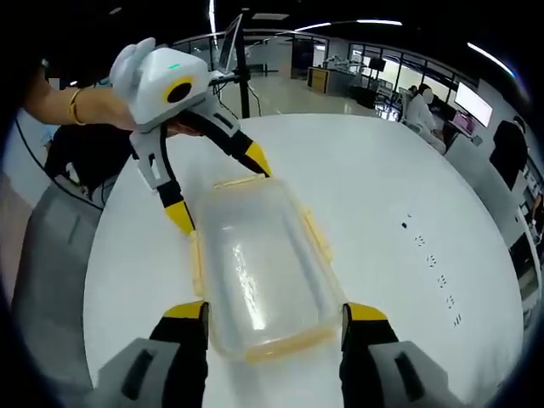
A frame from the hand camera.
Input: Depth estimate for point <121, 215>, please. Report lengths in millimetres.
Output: About 264 mm.
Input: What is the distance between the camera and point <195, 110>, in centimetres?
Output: About 15.6 cm.
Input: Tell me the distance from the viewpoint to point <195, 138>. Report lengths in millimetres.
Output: About 436 mm.
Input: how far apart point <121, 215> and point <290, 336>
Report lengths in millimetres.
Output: About 364 mm.
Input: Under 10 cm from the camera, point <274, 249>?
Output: No.
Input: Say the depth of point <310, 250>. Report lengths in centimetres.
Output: About 19.3 cm.
